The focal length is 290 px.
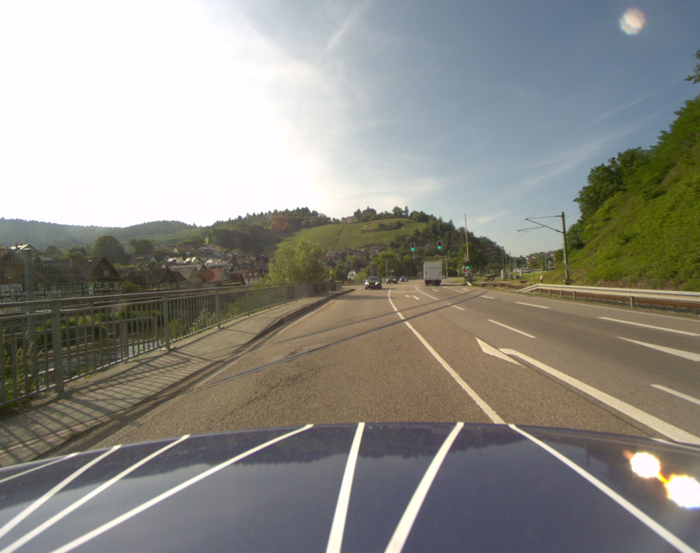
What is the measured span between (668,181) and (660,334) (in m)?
37.8

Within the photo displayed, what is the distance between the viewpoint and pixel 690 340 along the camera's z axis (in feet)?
21.4

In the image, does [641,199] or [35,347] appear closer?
[35,347]

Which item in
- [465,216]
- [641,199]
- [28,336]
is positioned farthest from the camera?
[465,216]

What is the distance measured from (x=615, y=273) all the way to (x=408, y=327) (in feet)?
73.0

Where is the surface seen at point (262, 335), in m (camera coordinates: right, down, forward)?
(-2.53, 1.71, 8.62)

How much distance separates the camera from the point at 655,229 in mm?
24304

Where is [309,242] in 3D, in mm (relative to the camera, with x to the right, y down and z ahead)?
(-3611, -3161, 26879)

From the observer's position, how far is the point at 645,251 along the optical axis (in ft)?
73.8

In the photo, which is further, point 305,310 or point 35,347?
point 305,310

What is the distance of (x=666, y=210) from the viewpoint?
24.4 metres

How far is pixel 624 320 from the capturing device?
958cm

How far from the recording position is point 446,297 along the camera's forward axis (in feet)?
76.1

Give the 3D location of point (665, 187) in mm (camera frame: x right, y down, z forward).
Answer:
(34210, -9594, 30126)

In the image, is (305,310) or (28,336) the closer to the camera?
(28,336)

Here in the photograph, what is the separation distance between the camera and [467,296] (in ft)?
81.4

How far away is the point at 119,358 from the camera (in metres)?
6.10

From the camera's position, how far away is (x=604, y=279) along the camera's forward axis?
2281cm

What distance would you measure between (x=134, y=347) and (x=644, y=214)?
141 ft

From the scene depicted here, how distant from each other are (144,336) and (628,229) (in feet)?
140

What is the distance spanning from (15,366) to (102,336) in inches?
50.5

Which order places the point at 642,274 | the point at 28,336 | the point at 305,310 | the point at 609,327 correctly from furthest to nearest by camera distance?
1. the point at 642,274
2. the point at 305,310
3. the point at 609,327
4. the point at 28,336

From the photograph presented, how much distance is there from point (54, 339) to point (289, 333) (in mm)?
5191
